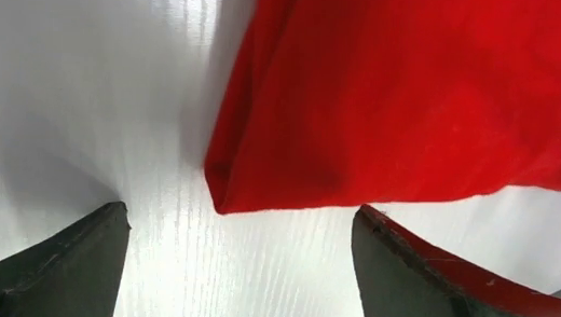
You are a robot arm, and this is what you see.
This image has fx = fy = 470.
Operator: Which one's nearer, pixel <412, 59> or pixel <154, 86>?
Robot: pixel <154, 86>
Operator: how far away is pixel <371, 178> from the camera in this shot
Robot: Its depth is about 185 millimeters.
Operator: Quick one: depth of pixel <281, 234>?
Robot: Its depth is about 197 millimeters.
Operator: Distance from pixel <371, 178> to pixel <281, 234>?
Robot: It comes to 44 millimeters.
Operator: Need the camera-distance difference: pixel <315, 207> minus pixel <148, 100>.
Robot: The gap is 54 millimeters.
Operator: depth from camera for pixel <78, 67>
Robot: Around 116 millimeters.
